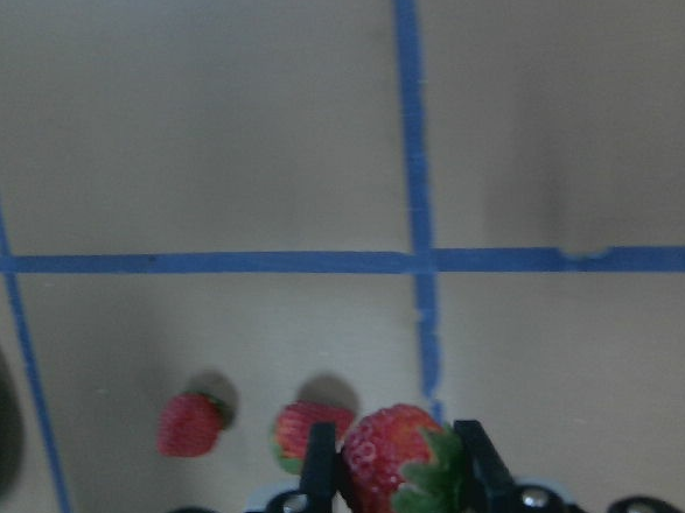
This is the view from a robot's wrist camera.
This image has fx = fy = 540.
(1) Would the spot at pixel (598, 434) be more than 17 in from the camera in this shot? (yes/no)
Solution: No
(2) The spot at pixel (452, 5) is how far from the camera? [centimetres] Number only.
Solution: 20.0
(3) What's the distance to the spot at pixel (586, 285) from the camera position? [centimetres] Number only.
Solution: 20.4
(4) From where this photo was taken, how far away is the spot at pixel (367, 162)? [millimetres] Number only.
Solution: 223
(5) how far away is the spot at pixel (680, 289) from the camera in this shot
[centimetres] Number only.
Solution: 19.4
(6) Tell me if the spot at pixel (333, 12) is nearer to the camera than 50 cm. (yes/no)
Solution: Yes
